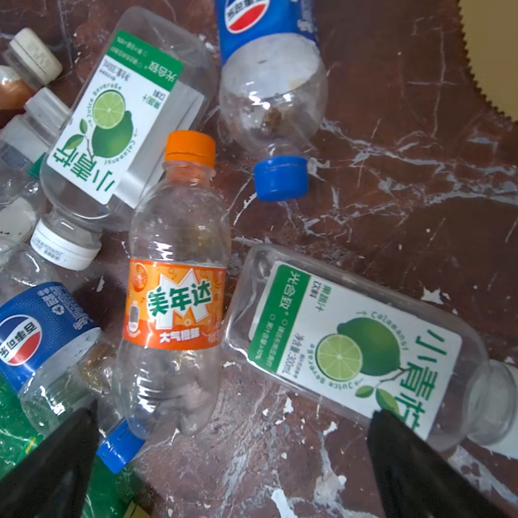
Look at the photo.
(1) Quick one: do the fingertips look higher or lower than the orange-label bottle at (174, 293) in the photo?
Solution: Lower.
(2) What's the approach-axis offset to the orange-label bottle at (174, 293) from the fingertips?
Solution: Approximately 7.0 cm.
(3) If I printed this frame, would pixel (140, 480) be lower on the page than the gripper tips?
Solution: Yes.
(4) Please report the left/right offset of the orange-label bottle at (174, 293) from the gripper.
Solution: 2.6 cm to the left.
